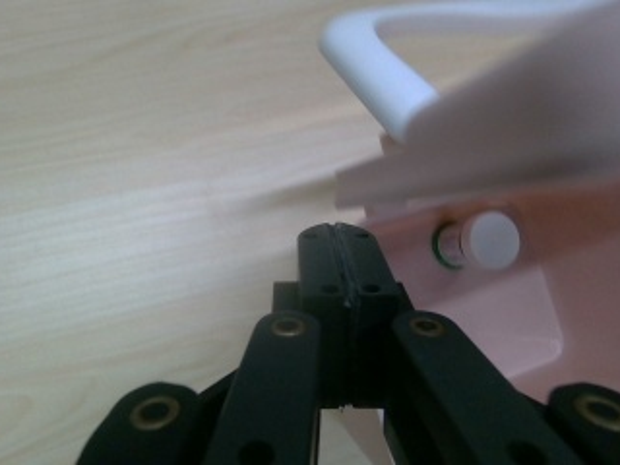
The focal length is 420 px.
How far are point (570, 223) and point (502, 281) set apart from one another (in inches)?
2.73

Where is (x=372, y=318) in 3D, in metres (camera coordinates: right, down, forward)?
(0.012, 0.017, 0.083)

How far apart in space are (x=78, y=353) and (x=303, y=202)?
0.645 feet

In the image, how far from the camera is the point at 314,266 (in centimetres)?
9.4

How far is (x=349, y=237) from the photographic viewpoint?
0.12 m

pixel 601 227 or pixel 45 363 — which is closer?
pixel 45 363

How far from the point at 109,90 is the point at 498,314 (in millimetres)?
362

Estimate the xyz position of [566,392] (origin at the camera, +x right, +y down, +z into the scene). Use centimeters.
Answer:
(3.8, 2.3, 6.3)

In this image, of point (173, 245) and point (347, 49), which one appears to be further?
point (173, 245)

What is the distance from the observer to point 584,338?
1.152 feet

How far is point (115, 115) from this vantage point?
1.017 feet

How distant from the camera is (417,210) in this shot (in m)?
0.35

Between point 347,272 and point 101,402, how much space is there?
0.888 ft

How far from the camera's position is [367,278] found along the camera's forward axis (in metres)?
0.09

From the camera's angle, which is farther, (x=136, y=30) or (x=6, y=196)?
(x=136, y=30)

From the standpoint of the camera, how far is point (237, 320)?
12.36 inches

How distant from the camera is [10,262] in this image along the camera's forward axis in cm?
28.3
